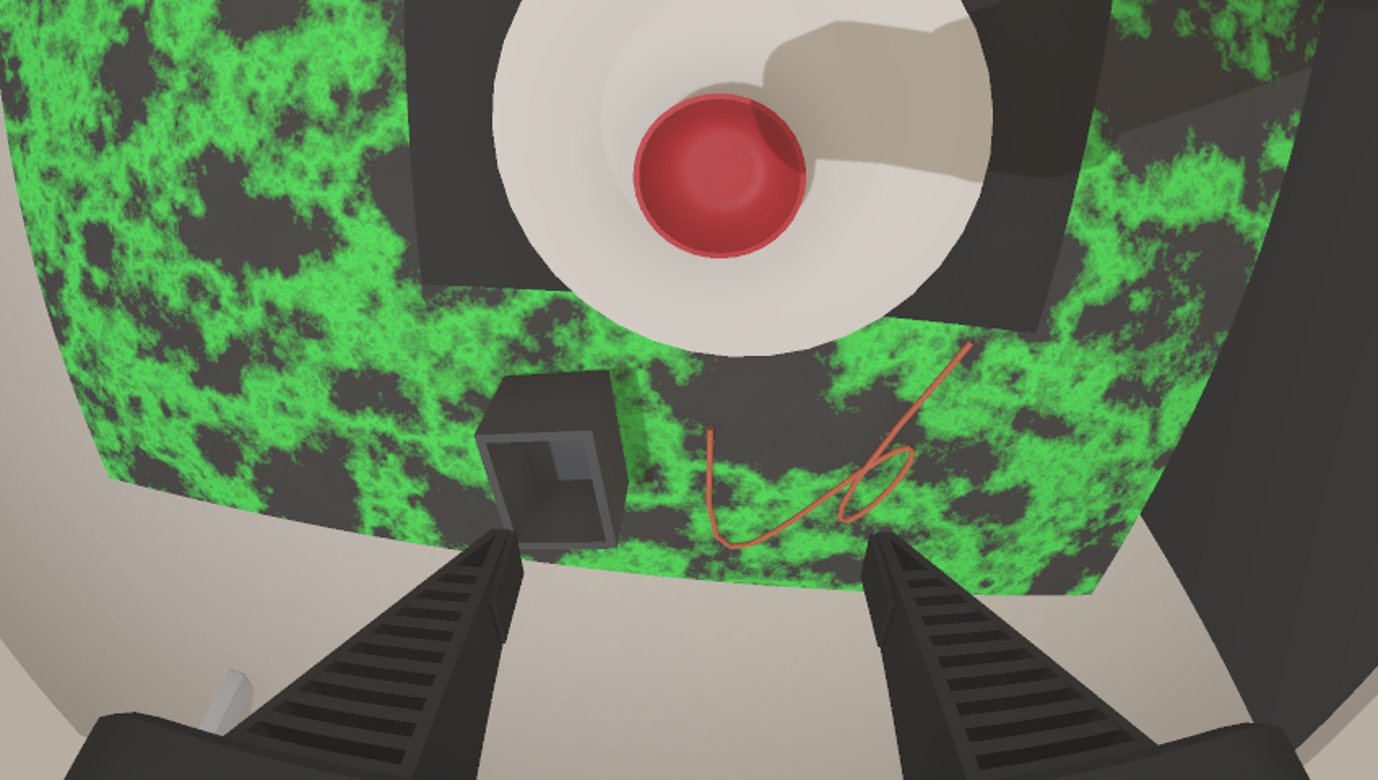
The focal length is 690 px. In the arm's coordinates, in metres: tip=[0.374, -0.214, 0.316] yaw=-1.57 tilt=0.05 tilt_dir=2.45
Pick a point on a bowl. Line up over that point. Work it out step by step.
Bowl: at (719, 176)
Going straight down, the gripper lands at: (713, 174)
Offset right in the image ≈ 0.004 m
Offset up in the image ≈ -0.002 m
Image right, in the arm's axes = (cos(yaw), sin(yaw)) = (cos(-1.57), sin(-1.57)) = (0.001, -1.000)
Image up, in the arm's axes = (-sin(yaw), cos(yaw)) = (1.000, 0.001)
Move = offset right × image right + offset up × image up = 0.004 × (0.001, -1.000) + (-0.002) × (1.000, 0.001) = (-0.002, -0.004) m
New position = tip + move = (0.374, -0.214) + (-0.002, -0.004) = (0.372, -0.218) m
Length of the move = √((-0.002)² + (-0.004)²) = 0.004 m
Lined up before the move (within 0.02 m)? 0.004 < 0.02, so yes
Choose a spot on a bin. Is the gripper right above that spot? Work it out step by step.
Bin: at (556, 472)
Going straight down, the gripper lands at: (713, 174)
Offset right in the image ≈ -0.105 m
Offset up in the image ≈ -0.211 m
Image right, in the arm's axes = (cos(yaw), sin(yaw)) = (cos(-1.57), sin(-1.57)) = (0.001, -1.000)
Image up, in the arm's axes = (-sin(yaw), cos(yaw)) = (1.000, 0.001)
Move = offset right × image right + offset up × image up = -0.105 × (0.001, -1.000) + (-0.211) × (1.000, 0.001) = (-0.211, 0.105) m
New position = tip + move = (0.374, -0.214) + (-0.211, 0.105) = (0.163, -0.109) m
Length of the move = √((-0.211)² + 0.105²) = 0.236 m
Lined up (within 0.02 m)? 0.236 ≥ 0.02, so no
